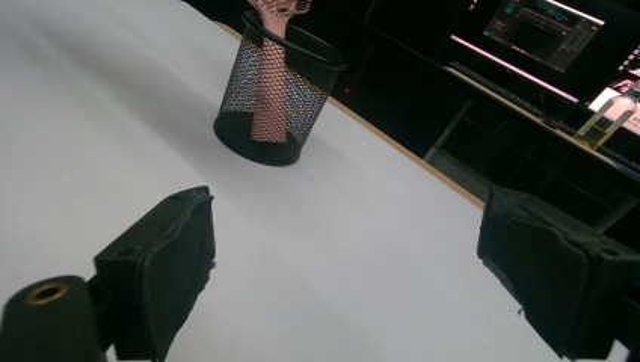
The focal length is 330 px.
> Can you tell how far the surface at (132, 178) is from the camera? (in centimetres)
approx. 19.7 cm
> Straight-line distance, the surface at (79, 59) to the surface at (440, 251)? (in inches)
approx. 13.9 in
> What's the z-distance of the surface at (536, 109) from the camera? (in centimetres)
approx. 132.4 cm
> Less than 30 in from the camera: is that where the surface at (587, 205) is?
no
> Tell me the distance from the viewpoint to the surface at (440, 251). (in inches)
approx. 11.4 in
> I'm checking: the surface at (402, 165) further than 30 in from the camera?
no
